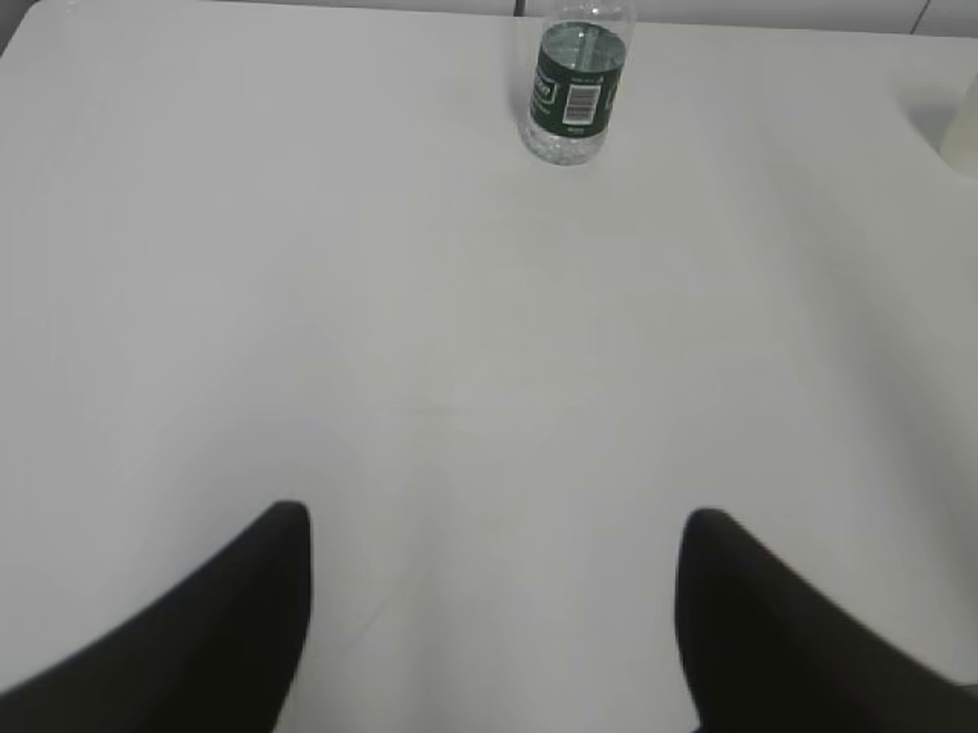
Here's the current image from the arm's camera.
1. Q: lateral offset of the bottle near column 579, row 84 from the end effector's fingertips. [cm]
right: 5.5cm
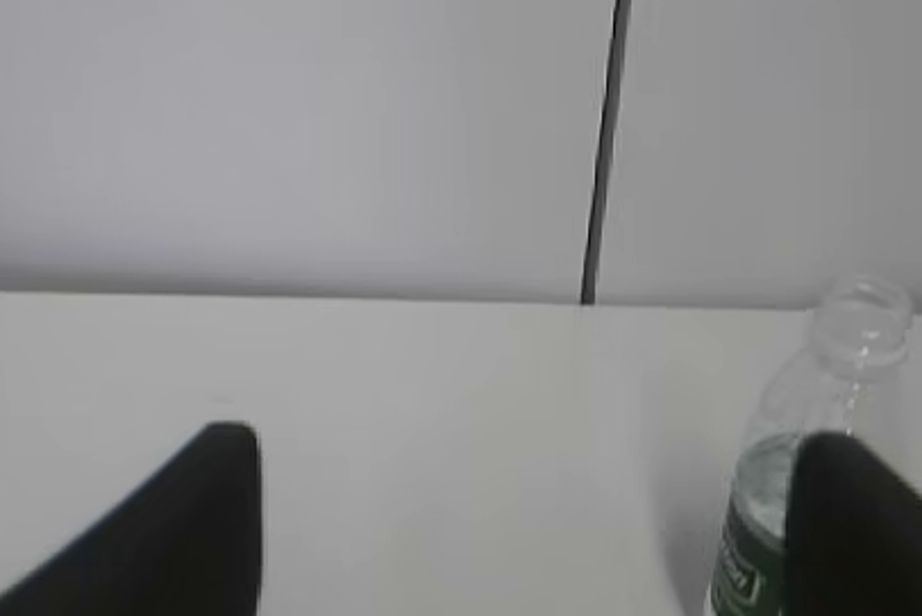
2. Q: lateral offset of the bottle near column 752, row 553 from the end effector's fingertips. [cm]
right: 8.0cm
